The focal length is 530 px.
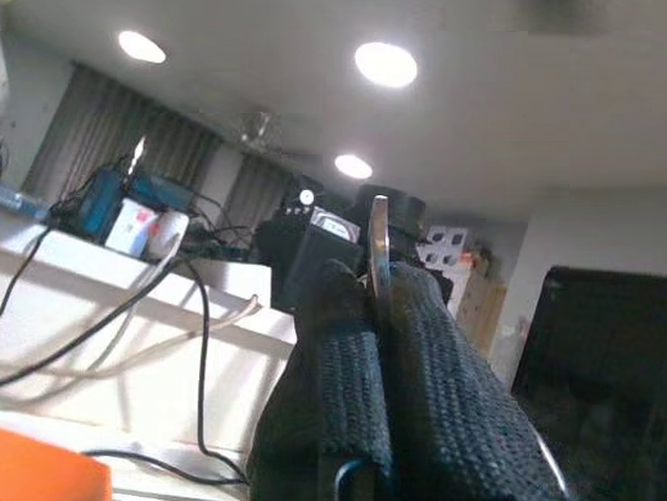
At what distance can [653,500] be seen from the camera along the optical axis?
602 millimetres

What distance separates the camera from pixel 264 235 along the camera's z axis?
36.29 inches

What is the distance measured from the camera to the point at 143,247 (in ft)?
2.134

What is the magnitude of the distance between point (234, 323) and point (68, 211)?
24.1 centimetres

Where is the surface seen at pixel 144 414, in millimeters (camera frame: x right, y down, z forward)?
(-236, 205, 640)

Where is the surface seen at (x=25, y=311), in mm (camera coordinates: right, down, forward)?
(-331, 66, 549)

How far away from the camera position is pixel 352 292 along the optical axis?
3.29 inches

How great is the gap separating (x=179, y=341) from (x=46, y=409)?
16.3 cm

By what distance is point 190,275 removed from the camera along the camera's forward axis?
63.8 centimetres

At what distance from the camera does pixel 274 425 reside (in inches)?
2.47

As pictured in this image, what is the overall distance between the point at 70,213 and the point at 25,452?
28.2cm

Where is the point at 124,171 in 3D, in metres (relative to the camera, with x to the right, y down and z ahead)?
(-0.264, -0.099, 0.650)

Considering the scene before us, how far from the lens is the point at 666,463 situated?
608 mm

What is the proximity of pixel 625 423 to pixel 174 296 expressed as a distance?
58.5 centimetres

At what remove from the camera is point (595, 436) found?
67.8 cm

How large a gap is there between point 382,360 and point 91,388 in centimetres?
62.4

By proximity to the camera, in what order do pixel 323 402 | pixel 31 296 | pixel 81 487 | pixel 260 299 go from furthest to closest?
pixel 260 299 → pixel 31 296 → pixel 81 487 → pixel 323 402

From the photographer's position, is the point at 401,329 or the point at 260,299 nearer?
the point at 401,329

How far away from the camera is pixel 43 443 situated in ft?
1.511

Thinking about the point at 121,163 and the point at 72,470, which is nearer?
the point at 72,470

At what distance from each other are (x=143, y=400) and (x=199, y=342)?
9.7 centimetres

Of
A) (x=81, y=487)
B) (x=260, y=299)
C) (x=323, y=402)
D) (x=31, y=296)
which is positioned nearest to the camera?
(x=323, y=402)

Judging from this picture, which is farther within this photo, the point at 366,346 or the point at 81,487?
the point at 81,487
